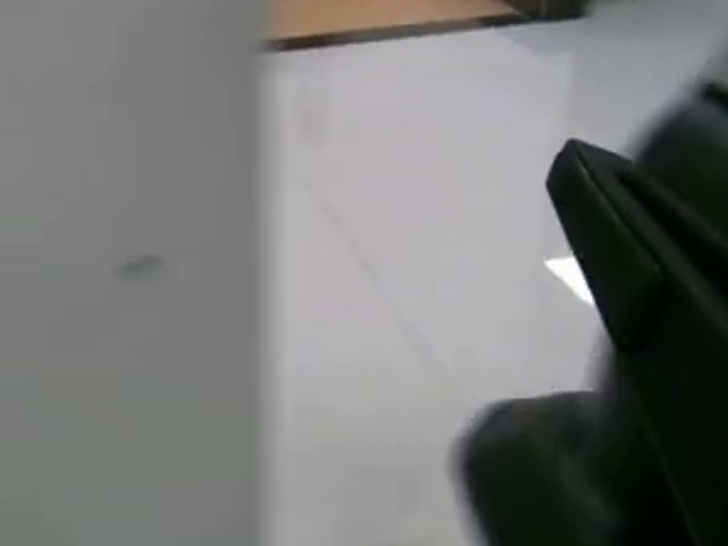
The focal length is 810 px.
Looking through the camera, point (x=697, y=470) is about 10.4 centimeters away.
Point (x=648, y=345) is at a depth of 11.2 centimeters.
The camera is separated from point (x=648, y=362) by 11.3 centimeters.
Point (x=672, y=436) appears at a camera distance of 10.8 centimeters.
Point (x=652, y=274) is at a depth of 10.9 centimeters.
The estimated distance from point (x=672, y=436) to point (x=697, y=470) is 0.6 centimeters.
